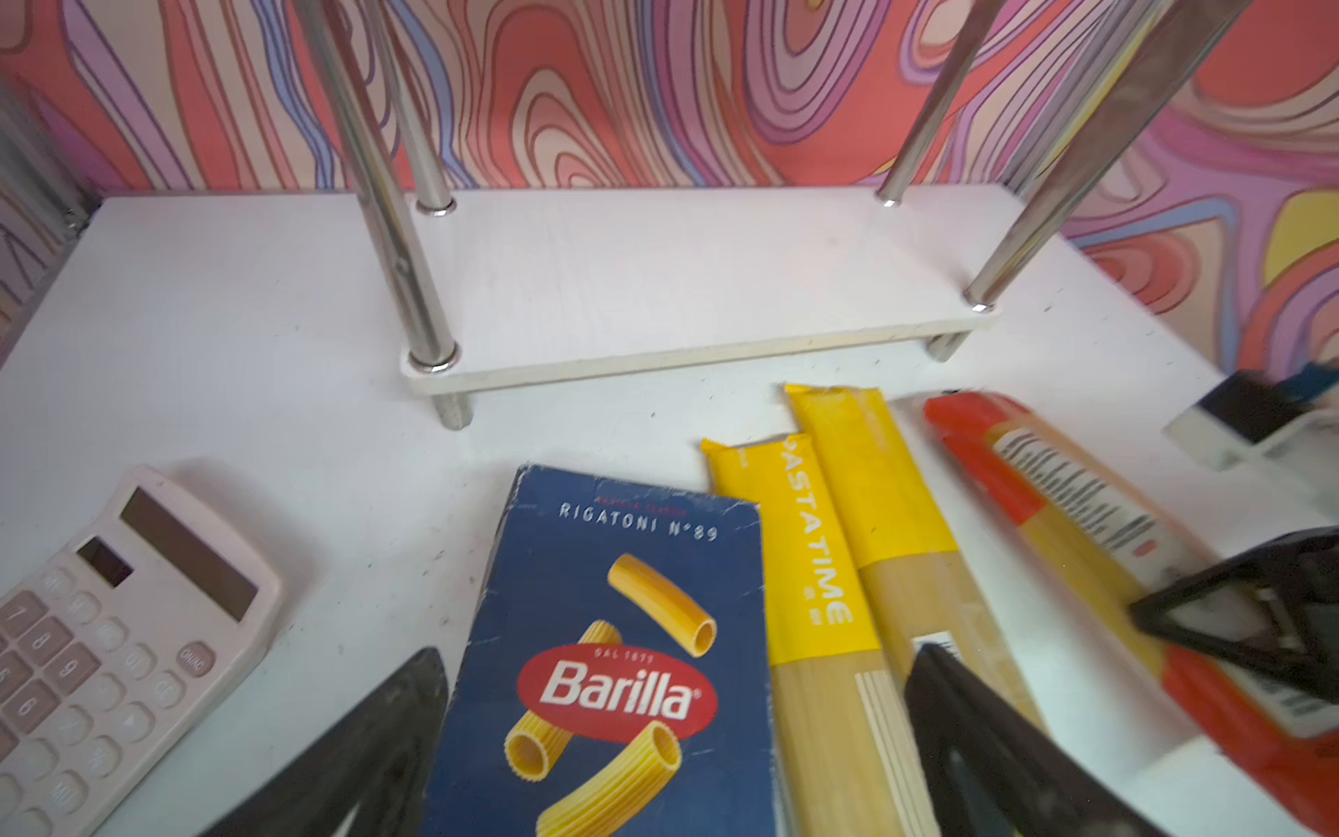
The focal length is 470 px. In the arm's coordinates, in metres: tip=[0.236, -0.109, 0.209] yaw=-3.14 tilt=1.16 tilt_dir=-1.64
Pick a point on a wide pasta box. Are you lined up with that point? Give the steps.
Wide pasta box: pixel (607, 730)
Spot straight below the gripper: (615, 754)
Offset right in the picture: about -0.005 m
Offset up in the picture: about 0.007 m
Picture right, in the arm's axes = (cos(yaw), sin(yaw)) = (cos(-3.14), sin(-3.14)) = (-1.000, -0.002)
Picture up, in the arm's axes = (-sin(yaw), cos(yaw)) = (0.002, -1.000)
Move = offset right * picture right + offset up * picture up = -0.005 * (-1.000, -0.002) + 0.007 * (0.002, -1.000) = (0.005, -0.007) m
Target = tip + move = (0.236, -0.109) + (0.005, -0.007) = (0.241, -0.116) m
Length of the move = sqrt(0.005^2 + (-0.007)^2) = 0.009 m
Lined up (within 0.02 m)? 0.009 < 0.02, so yes
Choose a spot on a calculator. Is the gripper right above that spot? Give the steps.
Calculator: pixel (137, 626)
Spot straight below the gripper: (615, 754)
Offset right in the picture: about -0.236 m
Offset up in the picture: about 0.051 m
Picture right, in the arm's axes = (cos(yaw), sin(yaw)) = (cos(-3.14), sin(-3.14)) = (-1.000, -0.002)
Picture up, in the arm's axes = (-sin(yaw), cos(yaw)) = (0.002, -1.000)
Move = offset right * picture right + offset up * picture up = -0.236 * (-1.000, -0.002) + 0.051 * (0.002, -1.000) = (0.236, -0.051) m
Target = tip + move = (0.236, -0.109) + (0.236, -0.051) = (0.472, -0.160) m
Length of the move = sqrt(0.236^2 + (-0.051)^2) = 0.241 m
Lined up (within 0.02 m)? 0.241 >= 0.02, so no
